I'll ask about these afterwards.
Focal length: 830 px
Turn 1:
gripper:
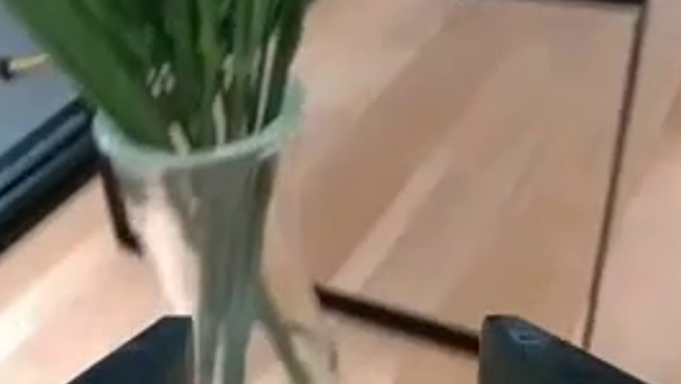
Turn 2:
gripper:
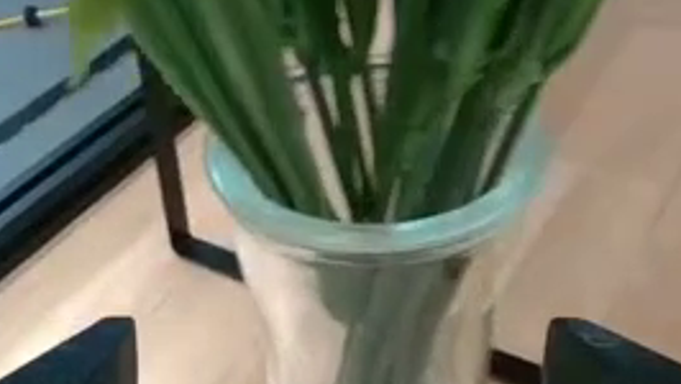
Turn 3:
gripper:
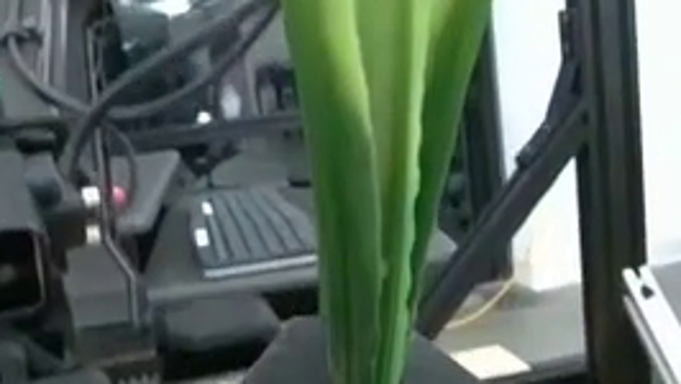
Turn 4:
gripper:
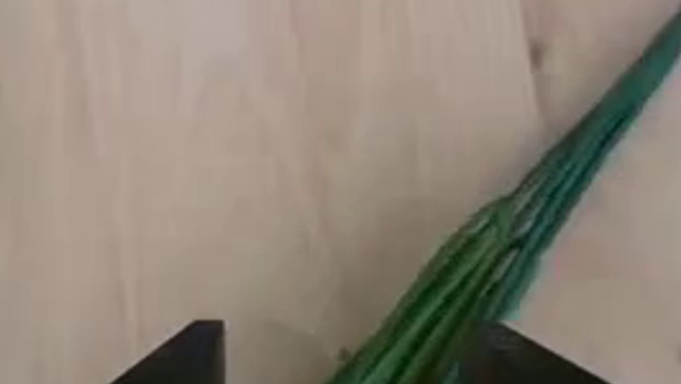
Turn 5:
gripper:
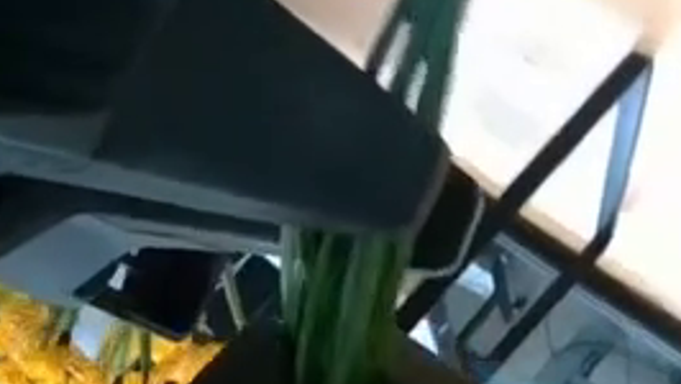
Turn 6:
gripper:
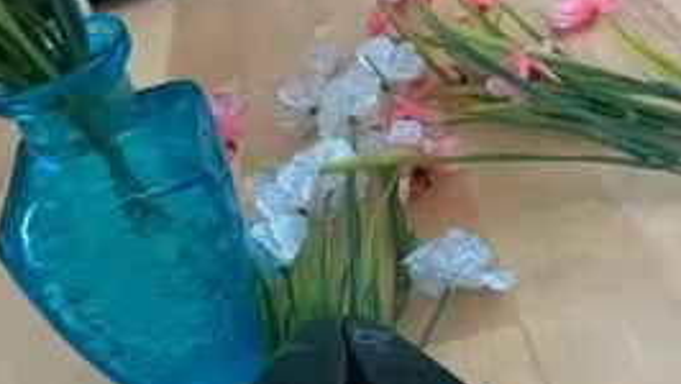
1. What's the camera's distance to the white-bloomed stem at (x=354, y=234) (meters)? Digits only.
0.311
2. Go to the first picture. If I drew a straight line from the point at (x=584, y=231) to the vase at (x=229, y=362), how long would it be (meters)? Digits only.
0.202
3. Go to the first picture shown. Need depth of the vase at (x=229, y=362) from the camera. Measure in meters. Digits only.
0.209
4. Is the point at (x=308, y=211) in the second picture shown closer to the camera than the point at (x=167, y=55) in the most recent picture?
Yes.
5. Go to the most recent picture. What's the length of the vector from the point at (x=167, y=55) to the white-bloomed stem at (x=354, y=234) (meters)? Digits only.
0.272
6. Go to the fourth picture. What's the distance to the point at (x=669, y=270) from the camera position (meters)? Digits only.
0.182
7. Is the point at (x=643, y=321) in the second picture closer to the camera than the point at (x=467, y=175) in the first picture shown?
Yes.
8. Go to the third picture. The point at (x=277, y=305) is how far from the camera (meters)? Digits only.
0.849
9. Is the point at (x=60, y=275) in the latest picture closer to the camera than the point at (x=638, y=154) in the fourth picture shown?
No.
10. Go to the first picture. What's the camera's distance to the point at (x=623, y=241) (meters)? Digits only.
0.356
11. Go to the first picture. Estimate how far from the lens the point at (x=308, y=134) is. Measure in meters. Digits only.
0.437
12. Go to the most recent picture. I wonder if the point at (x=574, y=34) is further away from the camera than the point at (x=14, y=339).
Yes.
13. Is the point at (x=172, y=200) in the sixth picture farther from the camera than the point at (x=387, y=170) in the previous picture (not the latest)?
Yes.
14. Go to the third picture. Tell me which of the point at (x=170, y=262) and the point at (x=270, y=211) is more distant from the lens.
point at (x=270, y=211)
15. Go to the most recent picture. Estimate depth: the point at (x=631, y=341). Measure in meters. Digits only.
0.264
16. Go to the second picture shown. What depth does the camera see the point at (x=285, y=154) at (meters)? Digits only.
0.096
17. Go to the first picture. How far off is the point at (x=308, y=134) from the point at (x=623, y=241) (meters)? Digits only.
0.164
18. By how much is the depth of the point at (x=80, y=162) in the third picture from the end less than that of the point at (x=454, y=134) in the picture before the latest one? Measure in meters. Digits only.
0.413
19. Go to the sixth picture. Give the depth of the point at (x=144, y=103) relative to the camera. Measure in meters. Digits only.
0.243
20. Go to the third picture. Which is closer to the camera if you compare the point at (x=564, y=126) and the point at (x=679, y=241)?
point at (x=564, y=126)
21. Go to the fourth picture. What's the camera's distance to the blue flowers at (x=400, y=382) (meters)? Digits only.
0.168
